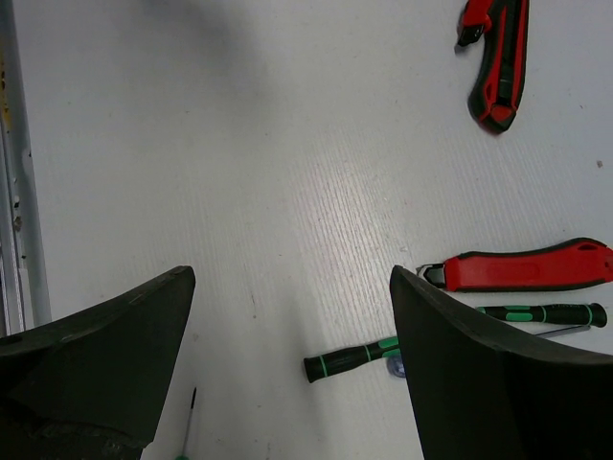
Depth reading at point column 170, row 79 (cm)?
32.9 centimetres
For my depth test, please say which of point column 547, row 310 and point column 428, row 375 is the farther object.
point column 547, row 310
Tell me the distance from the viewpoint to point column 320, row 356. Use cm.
28.3 centimetres
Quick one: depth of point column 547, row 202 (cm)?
32.1 centimetres
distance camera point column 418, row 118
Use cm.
33.1 centimetres
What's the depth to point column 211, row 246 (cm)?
30.3 centimetres
